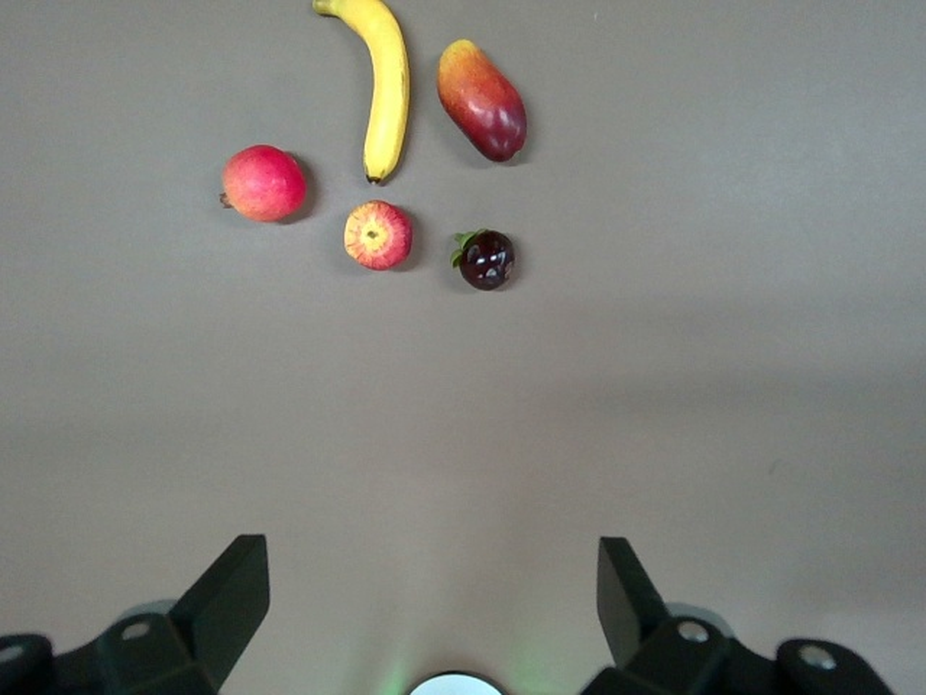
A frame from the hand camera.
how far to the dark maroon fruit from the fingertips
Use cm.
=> 43.1 cm
